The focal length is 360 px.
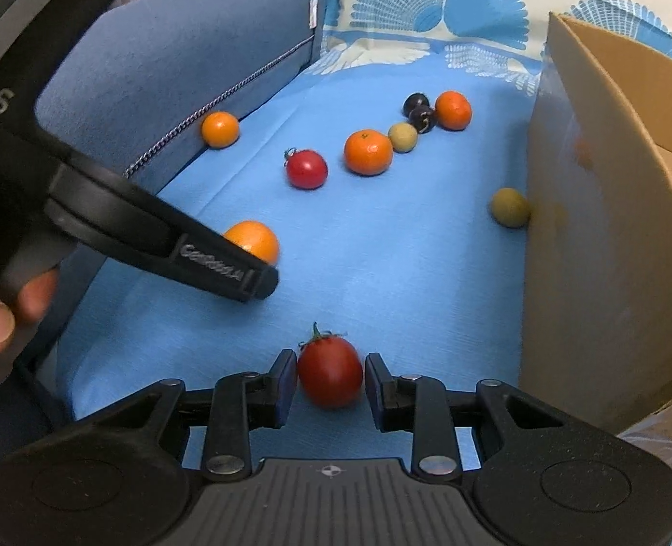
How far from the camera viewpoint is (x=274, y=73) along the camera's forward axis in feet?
1.357

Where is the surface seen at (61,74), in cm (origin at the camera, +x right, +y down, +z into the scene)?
(-20.9, -15.3, 18.3)

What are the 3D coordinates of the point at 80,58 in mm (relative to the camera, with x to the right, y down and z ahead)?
(-203, -172, 195)

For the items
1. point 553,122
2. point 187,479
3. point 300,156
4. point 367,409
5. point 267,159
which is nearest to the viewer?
point 187,479

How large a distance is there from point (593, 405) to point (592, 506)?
0.055 m

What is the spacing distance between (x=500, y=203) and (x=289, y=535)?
0.247 m

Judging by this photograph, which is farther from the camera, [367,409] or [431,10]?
[431,10]

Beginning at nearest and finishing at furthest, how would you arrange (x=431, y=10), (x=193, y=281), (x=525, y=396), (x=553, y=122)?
(x=525, y=396) < (x=193, y=281) < (x=553, y=122) < (x=431, y=10)

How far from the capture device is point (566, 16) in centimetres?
22.0

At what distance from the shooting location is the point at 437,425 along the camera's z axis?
2.76 inches

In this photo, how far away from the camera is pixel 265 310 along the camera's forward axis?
0.211 m

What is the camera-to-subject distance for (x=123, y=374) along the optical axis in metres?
0.188

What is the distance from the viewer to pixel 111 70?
0.716 feet

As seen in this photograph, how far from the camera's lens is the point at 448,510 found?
4.5cm

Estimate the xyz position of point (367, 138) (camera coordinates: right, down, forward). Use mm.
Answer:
(25, -105, 268)

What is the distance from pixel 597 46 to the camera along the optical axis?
8.59 inches

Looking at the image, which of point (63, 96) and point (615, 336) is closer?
point (615, 336)

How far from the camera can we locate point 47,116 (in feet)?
0.592

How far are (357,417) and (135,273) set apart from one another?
0.627ft

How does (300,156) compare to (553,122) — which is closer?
(553,122)

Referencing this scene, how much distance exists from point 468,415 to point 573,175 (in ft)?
0.449

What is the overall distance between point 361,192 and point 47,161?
0.226 metres

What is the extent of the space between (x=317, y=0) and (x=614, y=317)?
1.900 feet
